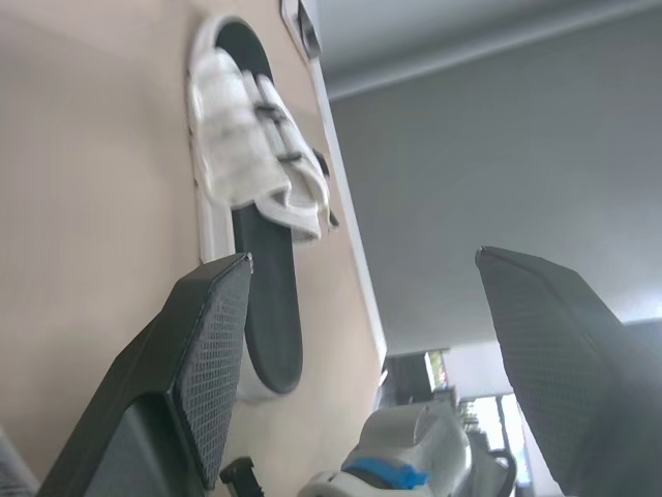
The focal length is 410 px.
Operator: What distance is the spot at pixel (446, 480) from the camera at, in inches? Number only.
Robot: 8.2
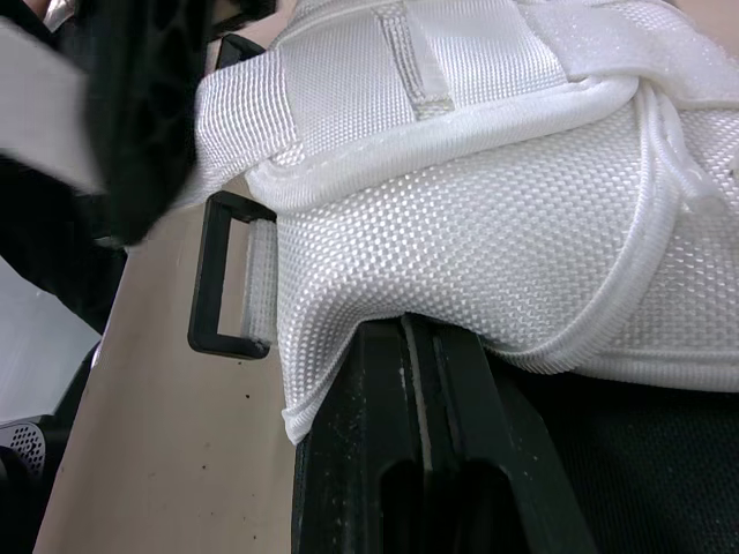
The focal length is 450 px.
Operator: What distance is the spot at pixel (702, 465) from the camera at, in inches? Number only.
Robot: 3.0
